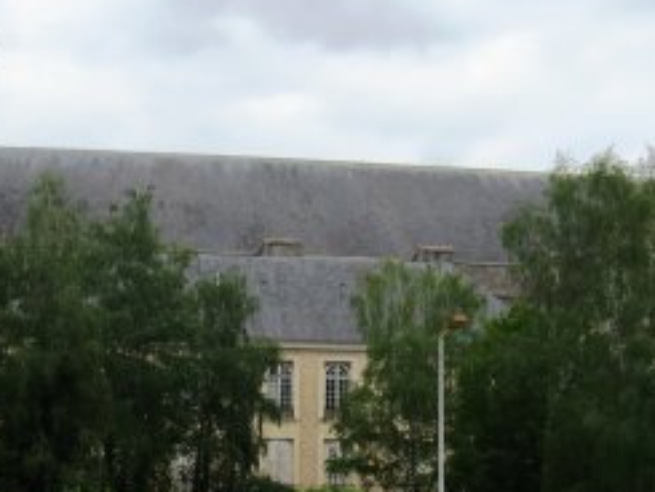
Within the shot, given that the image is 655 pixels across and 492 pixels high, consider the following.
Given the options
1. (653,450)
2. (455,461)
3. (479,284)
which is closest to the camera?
(653,450)

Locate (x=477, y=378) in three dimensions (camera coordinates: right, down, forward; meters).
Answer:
(4.45, 3.93, 45.80)

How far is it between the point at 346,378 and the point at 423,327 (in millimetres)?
11473

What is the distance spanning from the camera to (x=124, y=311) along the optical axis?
45.1m

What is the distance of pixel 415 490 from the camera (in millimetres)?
46241

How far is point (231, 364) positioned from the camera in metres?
45.8

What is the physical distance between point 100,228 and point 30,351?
6.32 m

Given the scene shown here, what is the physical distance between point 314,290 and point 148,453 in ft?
57.0

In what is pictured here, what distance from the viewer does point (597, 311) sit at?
41.3m

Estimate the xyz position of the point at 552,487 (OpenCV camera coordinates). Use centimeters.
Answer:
(605, 652, 4135)

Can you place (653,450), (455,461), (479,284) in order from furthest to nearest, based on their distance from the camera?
(479,284)
(455,461)
(653,450)

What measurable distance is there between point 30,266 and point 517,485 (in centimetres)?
1528

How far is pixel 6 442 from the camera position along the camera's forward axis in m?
41.6

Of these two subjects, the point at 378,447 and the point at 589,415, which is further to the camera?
the point at 378,447

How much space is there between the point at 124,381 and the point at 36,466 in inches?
185

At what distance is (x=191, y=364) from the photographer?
1795 inches

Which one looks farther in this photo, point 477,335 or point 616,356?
point 477,335

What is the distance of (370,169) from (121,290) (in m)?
30.2

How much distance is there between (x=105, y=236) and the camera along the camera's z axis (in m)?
46.4

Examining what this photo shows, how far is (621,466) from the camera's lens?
38129 millimetres

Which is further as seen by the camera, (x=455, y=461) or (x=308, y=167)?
(x=308, y=167)

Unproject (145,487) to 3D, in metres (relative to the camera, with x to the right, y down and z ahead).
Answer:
(-5.23, 6.97, 44.72)

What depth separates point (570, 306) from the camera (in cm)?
4229
